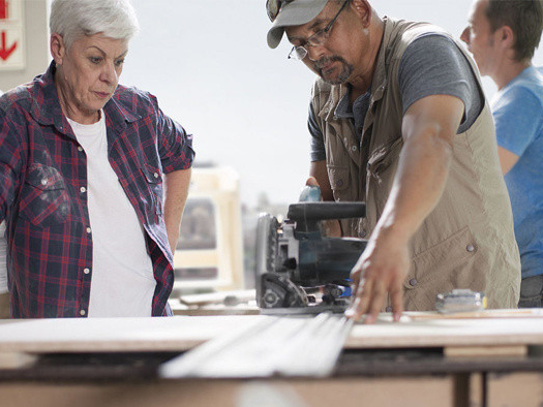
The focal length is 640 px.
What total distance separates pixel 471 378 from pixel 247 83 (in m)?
2.96

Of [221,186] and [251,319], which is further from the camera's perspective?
[221,186]

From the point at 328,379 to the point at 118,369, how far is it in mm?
356

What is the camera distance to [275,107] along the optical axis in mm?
3835

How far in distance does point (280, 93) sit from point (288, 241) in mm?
2434

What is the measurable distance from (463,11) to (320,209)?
2.47m

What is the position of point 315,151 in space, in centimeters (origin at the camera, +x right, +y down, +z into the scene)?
(15, -18, 217)

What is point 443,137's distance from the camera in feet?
4.59

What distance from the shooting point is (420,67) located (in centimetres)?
155

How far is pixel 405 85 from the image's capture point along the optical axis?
5.21 ft

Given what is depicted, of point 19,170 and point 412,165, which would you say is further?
point 19,170

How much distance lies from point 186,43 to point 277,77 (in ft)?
1.88

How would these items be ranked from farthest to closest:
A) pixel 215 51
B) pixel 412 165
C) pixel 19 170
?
pixel 215 51, pixel 19 170, pixel 412 165

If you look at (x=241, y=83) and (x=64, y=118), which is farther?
(x=241, y=83)

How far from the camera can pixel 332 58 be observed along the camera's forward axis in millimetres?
1761

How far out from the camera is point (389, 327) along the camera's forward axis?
1218mm

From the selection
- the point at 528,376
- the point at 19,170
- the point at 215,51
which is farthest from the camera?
the point at 215,51

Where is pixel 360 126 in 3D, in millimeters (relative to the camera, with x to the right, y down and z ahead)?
(259, -224, 1879)

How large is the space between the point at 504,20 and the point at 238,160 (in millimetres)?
2023

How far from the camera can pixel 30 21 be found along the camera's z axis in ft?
11.0

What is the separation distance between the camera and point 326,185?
2.14 meters

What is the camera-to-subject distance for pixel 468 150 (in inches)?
65.8

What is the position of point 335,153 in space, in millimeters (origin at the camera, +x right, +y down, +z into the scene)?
(196, -154, 1976)
